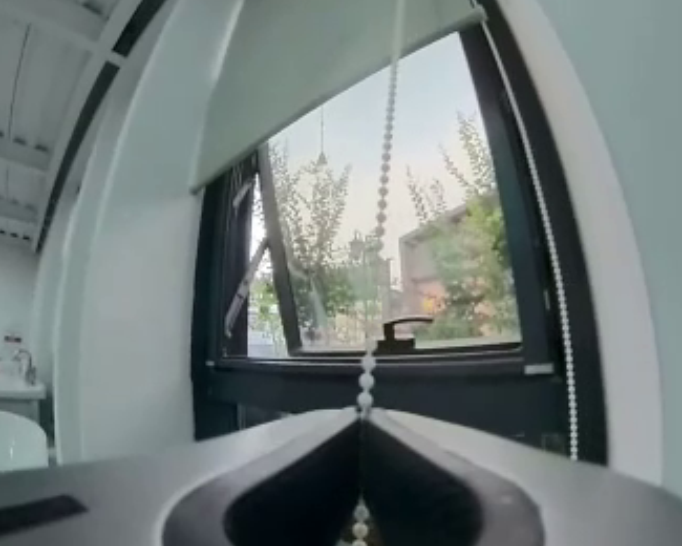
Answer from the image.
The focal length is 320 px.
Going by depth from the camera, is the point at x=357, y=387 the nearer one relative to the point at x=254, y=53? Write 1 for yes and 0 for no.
1
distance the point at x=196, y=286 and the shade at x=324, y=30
0.677 metres.
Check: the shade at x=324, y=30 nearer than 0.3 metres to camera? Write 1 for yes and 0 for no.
0
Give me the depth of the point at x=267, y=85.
0.687 metres.
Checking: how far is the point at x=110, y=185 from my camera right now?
0.617 metres.
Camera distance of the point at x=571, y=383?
0.256 metres.
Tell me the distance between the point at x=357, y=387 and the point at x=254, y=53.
0.880 metres.
